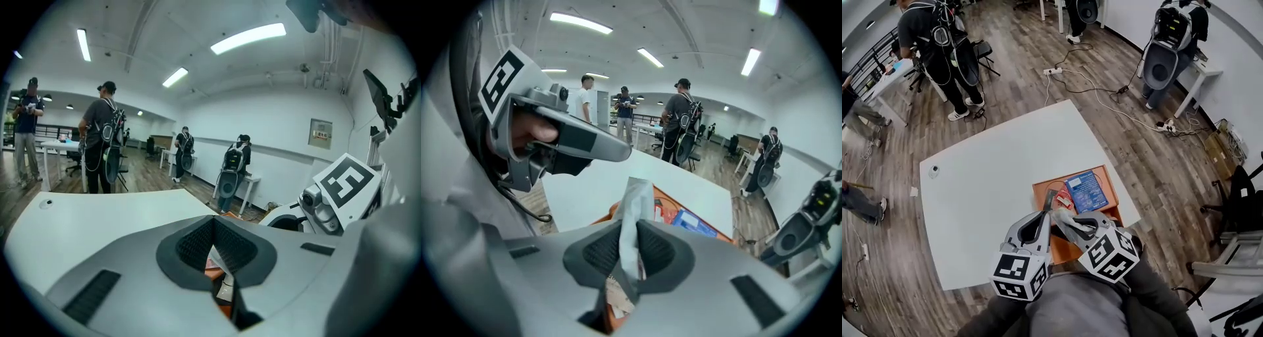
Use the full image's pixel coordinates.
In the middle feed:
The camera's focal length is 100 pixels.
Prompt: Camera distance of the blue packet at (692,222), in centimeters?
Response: 15.9 centimeters, roughly.

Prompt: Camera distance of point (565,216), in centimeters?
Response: 22.6 centimeters, roughly.

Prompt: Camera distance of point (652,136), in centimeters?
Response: 394.8 centimeters, roughly.

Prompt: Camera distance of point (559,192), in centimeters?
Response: 29.1 centimeters, roughly.

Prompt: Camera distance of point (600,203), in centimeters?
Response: 28.4 centimeters, roughly.

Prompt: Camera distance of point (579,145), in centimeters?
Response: 8.3 centimeters, roughly.

